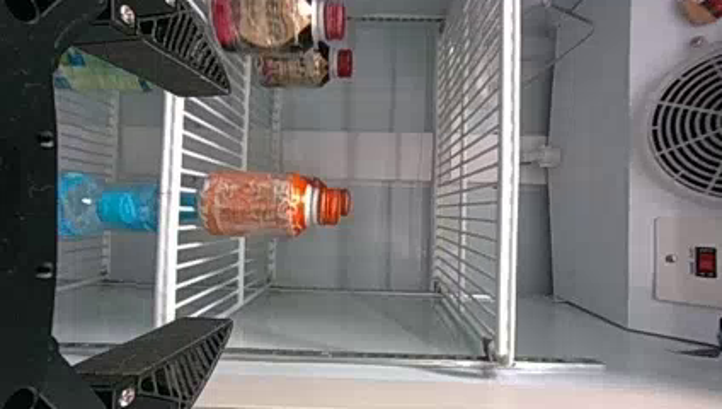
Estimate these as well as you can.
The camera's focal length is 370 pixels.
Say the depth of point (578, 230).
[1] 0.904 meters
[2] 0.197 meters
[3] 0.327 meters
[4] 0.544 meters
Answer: [4] 0.544 meters
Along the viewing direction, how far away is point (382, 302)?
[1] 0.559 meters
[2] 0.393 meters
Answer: [1] 0.559 meters
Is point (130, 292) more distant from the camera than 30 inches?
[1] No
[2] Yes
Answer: [1] No
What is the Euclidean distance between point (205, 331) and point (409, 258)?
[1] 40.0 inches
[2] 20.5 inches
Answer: [2] 20.5 inches
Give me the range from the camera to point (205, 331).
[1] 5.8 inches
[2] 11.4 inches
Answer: [1] 5.8 inches
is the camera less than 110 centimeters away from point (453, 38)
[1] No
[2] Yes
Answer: [2] Yes
